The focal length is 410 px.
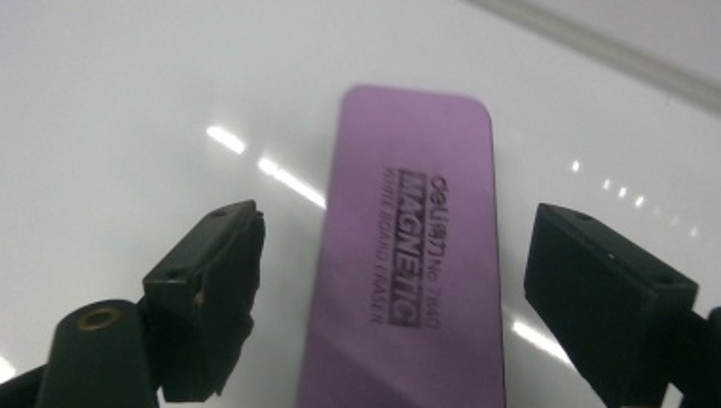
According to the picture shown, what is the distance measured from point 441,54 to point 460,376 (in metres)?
0.141

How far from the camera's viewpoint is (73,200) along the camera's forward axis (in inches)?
5.71

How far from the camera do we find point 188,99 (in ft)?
0.548

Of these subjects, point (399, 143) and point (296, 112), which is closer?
point (399, 143)

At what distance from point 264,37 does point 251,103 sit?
0.125 ft

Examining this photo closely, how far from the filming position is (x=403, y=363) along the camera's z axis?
0.099 meters

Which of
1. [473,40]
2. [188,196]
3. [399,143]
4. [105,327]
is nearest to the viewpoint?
[105,327]

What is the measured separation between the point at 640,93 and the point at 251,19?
17.8cm

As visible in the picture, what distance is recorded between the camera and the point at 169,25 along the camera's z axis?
7.27 inches

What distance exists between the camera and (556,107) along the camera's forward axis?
17.8 centimetres

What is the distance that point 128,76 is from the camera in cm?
17.0

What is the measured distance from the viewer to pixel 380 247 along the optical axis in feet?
0.363

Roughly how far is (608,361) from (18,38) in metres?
0.241

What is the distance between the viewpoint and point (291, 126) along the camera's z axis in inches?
6.47

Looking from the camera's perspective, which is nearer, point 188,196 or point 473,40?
point 188,196

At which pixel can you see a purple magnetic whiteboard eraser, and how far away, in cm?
(406,266), 10.9 cm

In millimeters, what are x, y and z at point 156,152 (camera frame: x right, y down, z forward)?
(-78, -20, 155)

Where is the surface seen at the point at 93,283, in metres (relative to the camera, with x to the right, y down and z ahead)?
(-0.088, 0.026, 0.133)
